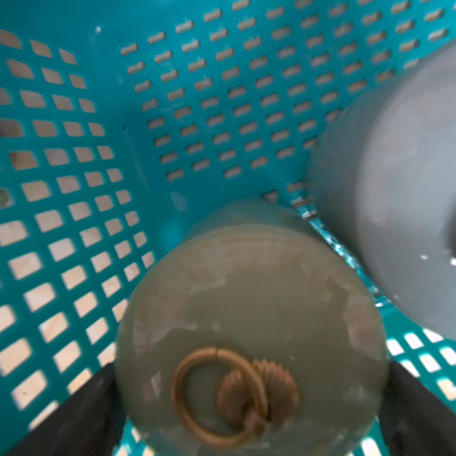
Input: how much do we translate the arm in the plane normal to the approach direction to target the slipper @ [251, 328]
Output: not in view
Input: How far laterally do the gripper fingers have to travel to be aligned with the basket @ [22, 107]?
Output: left: 3.3 inches
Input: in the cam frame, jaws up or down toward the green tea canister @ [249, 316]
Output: up
